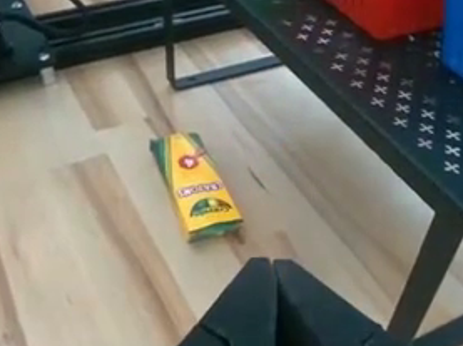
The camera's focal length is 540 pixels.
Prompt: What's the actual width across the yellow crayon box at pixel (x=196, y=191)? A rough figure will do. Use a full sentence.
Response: Measured across, the yellow crayon box at pixel (x=196, y=191) comes to 4 cm.

